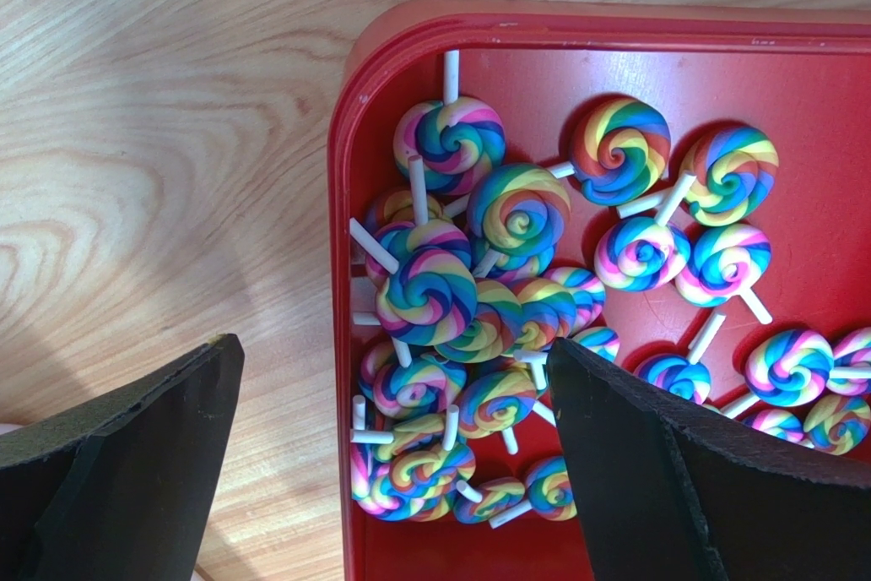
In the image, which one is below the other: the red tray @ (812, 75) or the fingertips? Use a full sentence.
The fingertips appear below the red tray @ (812, 75) in the image.
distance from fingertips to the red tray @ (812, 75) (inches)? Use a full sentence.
The gap from the gripper tips to the red tray @ (812, 75) is around 5.0 inches.
